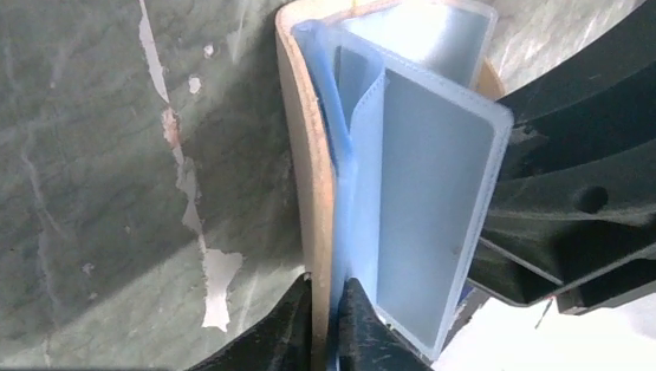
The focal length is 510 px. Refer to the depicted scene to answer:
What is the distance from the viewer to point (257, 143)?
15.4cm

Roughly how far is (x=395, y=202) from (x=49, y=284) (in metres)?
0.089

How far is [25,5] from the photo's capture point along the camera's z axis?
9.5 cm

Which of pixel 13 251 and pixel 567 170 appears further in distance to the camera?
pixel 567 170

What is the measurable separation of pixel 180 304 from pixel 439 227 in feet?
0.271

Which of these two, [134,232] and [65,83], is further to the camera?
[134,232]

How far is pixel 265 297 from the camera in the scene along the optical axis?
0.629ft

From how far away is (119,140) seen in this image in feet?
0.392

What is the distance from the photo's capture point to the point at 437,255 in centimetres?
14.1

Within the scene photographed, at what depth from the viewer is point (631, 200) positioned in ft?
0.438

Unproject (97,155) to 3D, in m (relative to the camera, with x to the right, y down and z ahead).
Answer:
(-0.051, -0.006, 0.117)

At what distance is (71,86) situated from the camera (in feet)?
0.350

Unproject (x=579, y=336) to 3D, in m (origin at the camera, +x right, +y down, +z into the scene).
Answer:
(0.545, 0.326, 1.053)

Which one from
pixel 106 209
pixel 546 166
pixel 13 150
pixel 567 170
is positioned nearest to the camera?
pixel 13 150

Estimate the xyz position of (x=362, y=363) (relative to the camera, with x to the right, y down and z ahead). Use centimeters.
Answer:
(0.6, 2.9, 8.2)

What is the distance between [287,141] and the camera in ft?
0.540

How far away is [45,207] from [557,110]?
144mm

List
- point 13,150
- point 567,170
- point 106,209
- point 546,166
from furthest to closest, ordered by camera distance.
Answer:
point 546,166 → point 567,170 → point 106,209 → point 13,150

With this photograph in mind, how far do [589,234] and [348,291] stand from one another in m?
0.091

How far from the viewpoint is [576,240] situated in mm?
169

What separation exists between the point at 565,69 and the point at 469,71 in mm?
33

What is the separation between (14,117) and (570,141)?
0.155 m

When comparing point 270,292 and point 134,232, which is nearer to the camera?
point 134,232
